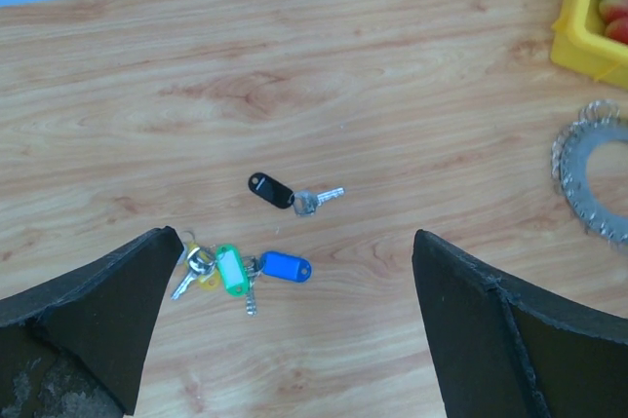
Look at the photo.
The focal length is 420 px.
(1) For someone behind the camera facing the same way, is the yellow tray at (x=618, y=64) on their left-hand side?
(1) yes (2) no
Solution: 2
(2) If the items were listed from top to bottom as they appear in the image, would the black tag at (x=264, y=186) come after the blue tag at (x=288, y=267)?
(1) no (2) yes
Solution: 1
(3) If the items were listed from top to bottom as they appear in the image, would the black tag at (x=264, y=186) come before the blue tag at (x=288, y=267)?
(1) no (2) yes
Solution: 2
